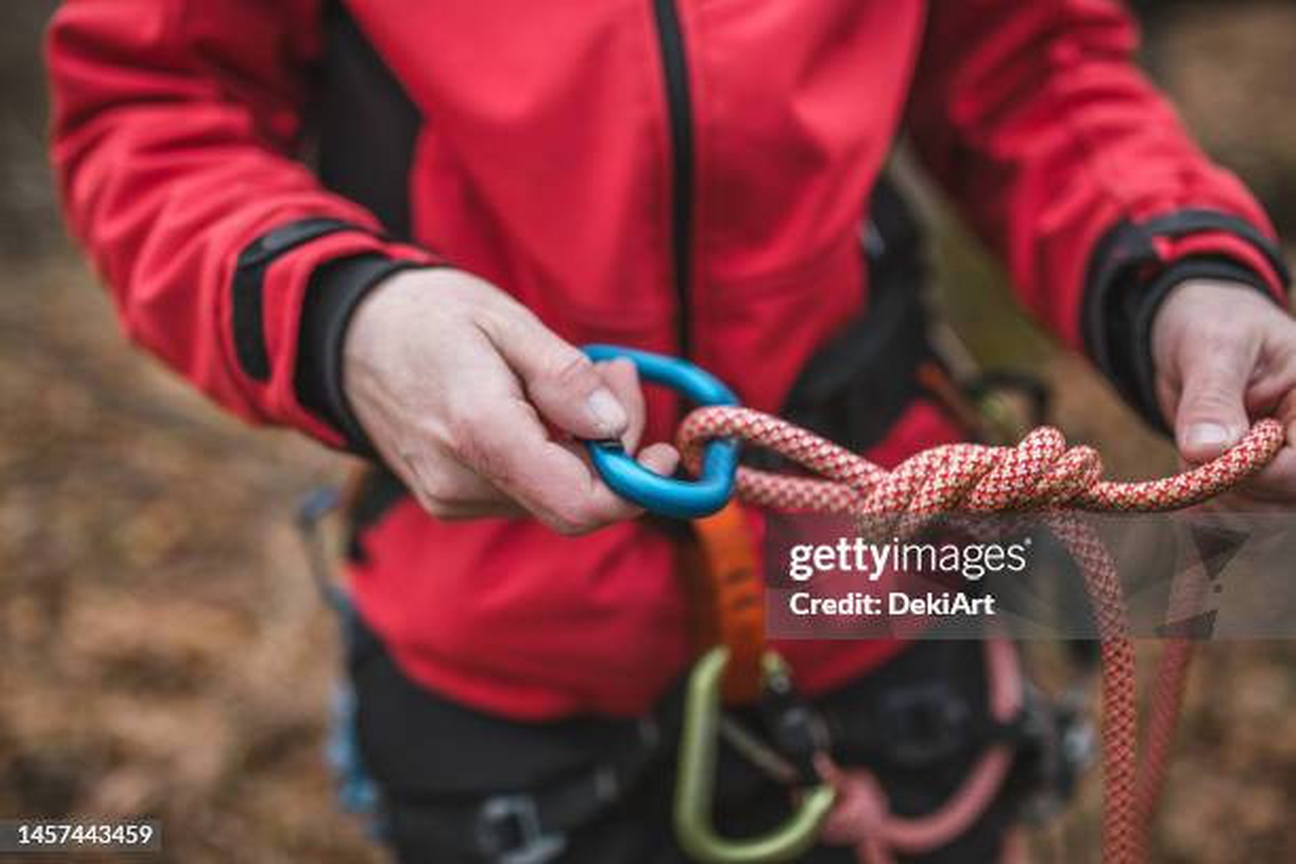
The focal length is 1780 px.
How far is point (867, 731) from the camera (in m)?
0.914
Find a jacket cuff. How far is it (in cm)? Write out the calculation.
Pixel: (291, 310)
Edges: (280, 422), (329, 219)
Span in pixels = √((329 - 280)² + (422 - 219)²) = 209 px
Real span ≈ 8.7 cm
Depth = focal length × real span / span in pixels = 1780 × 8.7 / 209 = 74.1 cm
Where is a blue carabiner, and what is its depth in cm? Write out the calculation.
Pixel: (649, 479)
Edges: (649, 352), (687, 517)
Span in pixels = √((687 - 649)² + (517 - 352)²) = 169 px
Real span ≈ 6.3 cm
Depth = focal length × real span / span in pixels = 1780 × 6.3 / 169 = 66.4 cm
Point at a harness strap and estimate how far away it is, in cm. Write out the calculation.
Pixel: (731, 598)
Edges: (721, 511), (744, 704)
Span in pixels = √((744 - 721)² + (704 - 511)²) = 194 px
Real span ≈ 8.7 cm
Depth = focal length × real span / span in pixels = 1780 × 8.7 / 194 = 79.8 cm
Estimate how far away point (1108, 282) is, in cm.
82.0
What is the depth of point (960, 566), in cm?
69.7
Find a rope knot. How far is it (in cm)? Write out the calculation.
Pixel: (987, 477)
Edges: (865, 494), (1102, 462)
Span in pixels = √((1102 - 865)² + (494 - 462)²) = 239 px
Real span ≈ 8.9 cm
Depth = focal length × real span / span in pixels = 1780 × 8.9 / 239 = 66.3 cm
